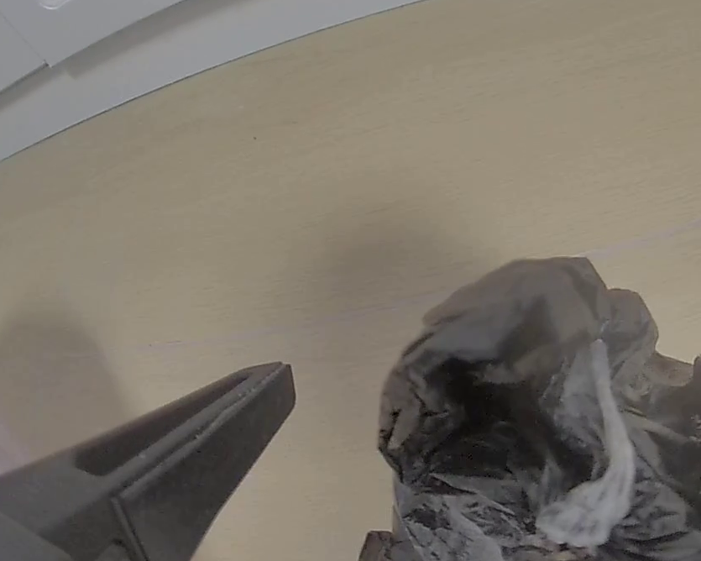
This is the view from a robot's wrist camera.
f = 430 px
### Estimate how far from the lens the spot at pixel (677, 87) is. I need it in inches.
8.0

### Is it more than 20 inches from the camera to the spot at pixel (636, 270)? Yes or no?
no

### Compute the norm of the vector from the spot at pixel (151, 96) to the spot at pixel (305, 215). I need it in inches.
10.2

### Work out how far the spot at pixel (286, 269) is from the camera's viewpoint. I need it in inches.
10.9

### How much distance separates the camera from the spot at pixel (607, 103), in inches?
8.7

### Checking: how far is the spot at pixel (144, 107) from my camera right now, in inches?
16.4

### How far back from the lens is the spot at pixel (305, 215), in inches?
11.3

